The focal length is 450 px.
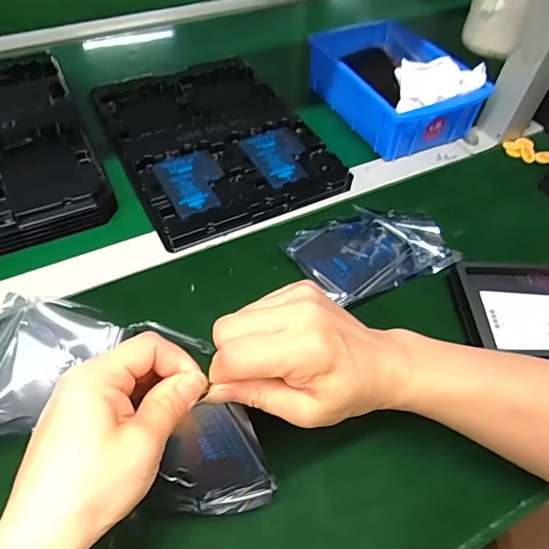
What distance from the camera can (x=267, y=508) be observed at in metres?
0.285

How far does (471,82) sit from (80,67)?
1.628 feet

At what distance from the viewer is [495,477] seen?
0.992ft

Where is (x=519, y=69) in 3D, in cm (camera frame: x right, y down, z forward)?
(27.0, -22.6, 49.2)

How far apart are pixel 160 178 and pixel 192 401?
11.75 inches

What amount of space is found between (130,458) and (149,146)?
0.375 meters

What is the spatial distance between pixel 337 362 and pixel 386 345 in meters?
0.050

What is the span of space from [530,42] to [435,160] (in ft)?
0.483

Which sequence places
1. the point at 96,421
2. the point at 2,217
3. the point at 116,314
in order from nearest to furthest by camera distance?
the point at 96,421 → the point at 116,314 → the point at 2,217

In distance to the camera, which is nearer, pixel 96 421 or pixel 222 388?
pixel 96 421

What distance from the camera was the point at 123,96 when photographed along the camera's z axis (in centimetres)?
55.9

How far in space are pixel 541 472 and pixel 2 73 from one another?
0.676m

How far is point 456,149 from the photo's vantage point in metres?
0.540

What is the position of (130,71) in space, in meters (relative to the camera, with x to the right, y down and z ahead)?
(-0.199, -0.281, 0.617)

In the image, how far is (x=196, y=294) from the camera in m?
0.388

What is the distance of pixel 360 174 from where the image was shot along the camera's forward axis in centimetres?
49.9

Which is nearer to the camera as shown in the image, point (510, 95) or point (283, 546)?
point (283, 546)

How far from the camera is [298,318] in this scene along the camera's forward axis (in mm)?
230

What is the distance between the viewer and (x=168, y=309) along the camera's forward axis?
1.223 feet

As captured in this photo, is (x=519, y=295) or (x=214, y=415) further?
(x=519, y=295)

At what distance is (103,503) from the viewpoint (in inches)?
7.71

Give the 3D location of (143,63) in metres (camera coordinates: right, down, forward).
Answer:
(-0.184, -0.296, 0.629)

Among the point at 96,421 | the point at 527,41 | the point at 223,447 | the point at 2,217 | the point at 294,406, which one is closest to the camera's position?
the point at 96,421
